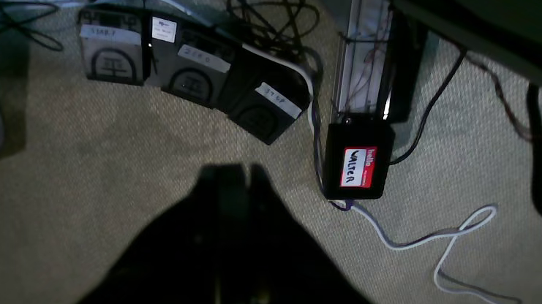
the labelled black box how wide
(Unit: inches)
4.0 inches
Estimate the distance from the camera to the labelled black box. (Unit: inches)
25.3 inches
